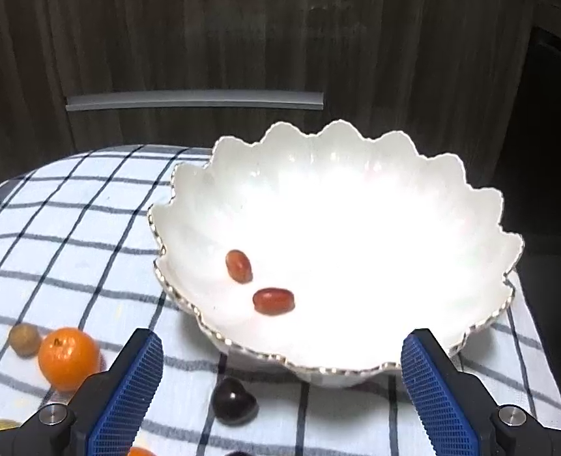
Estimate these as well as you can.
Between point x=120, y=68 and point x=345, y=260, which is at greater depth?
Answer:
point x=120, y=68
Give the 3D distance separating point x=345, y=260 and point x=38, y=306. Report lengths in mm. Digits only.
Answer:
272
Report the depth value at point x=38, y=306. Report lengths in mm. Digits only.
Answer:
297
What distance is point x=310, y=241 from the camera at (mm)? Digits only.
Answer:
363
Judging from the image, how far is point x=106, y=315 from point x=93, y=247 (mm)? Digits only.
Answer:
88
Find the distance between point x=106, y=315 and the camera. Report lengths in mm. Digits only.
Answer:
298
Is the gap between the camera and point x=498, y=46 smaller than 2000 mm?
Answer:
Yes
